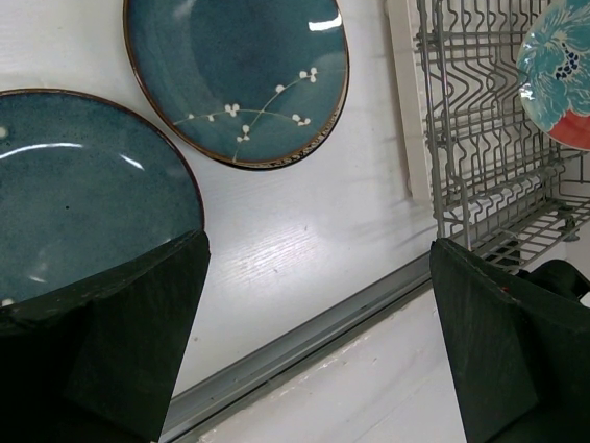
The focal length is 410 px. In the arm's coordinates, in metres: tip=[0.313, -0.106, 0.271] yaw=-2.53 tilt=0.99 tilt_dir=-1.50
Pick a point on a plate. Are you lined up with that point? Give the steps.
Plate: pixel (235, 31)
Going straight down, the gripper lands at: (147, 197)
Offset right in the image ~ 0.077 m
Offset up in the image ~ 0.148 m
Image right, in the arm's axes = (cos(yaw), sin(yaw)) = (cos(-2.53), sin(-2.53)) = (-0.819, -0.574)
Image up, in the arm's axes = (-sin(yaw), cos(yaw)) = (0.574, -0.819)
Move = offset right * image right + offset up * image up = 0.077 * (-0.819, -0.574) + 0.148 * (0.574, -0.819) = (0.022, -0.165) m
Target = tip + move = (0.313, -0.106) + (0.022, -0.165) = (0.335, -0.271) m
Distance to move = sqrt(0.022**2 + (-0.165)**2) = 0.166 m
Lined up (within 0.02 m)? 0.166 >= 0.02, so no
